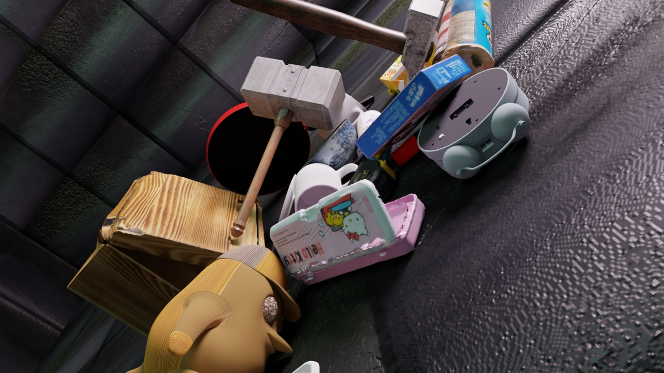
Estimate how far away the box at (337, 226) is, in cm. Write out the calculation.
Edge pixels: (276, 252), (423, 204)
Real size ≈ 18.1 cm
Size in pixels = √((423 − 276)² + (252 − 204)²) = 155 px
Focal length ≈ 480 px
Depth = focal length × real size / size in pixels = 480 × 18.1 / 155 = 56.1 cm
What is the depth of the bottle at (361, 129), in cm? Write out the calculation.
Edge pixels: (378, 111), (359, 156)
Real size ≈ 7.5 cm
Size in pixels = √((378 − 359)² + (156 − 111)²) = 49 px
Depth = focal length × real size / size in pixels = 480 × 7.5 / 49 = 73.5 cm
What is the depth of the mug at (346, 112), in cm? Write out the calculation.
Edge pixels: (356, 100), (324, 139)
Real size ≈ 9.4 cm
Size in pixels = √((356 − 324)² + (139 − 100)²) = 50 px
Depth = focal length × real size / size in pixels = 480 × 9.4 / 50 = 90.2 cm
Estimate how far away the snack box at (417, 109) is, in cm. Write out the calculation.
Edge pixels: (362, 152), (461, 57)
Real size ≈ 17.7 cm
Size in pixels = √((461 − 362)² + (152 − 57)²) = 137 px
Depth = focal length × real size / size in pixels = 480 × 17.7 / 137 = 62.0 cm
